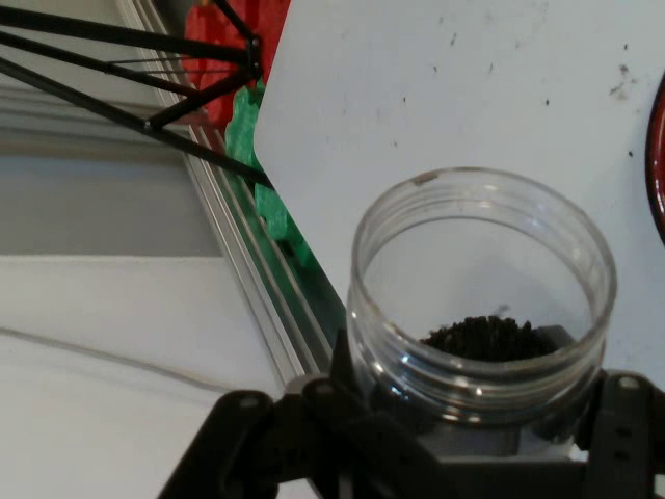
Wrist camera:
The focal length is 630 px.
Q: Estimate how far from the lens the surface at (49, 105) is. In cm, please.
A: 94.6 cm, roughly.
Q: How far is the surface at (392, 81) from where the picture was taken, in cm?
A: The camera is 51.8 cm from the surface at (392, 81).
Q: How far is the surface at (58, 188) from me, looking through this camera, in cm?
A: It's about 89.2 cm away.
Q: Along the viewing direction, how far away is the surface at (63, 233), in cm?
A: Roughly 82.3 cm.
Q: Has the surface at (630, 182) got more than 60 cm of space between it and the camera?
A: No
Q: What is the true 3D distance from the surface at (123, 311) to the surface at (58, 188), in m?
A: ~0.255 m
